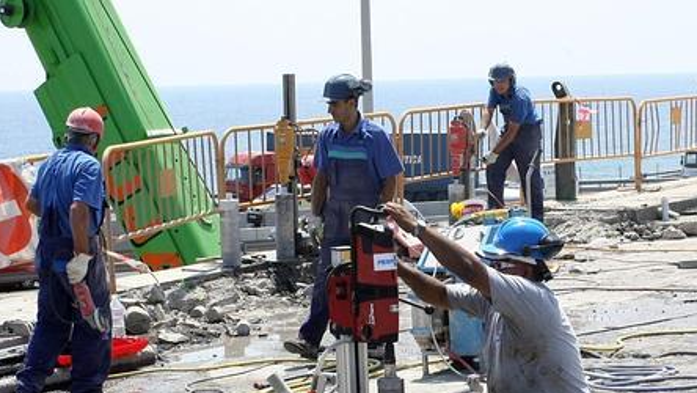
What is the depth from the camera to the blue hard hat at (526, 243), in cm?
782.0
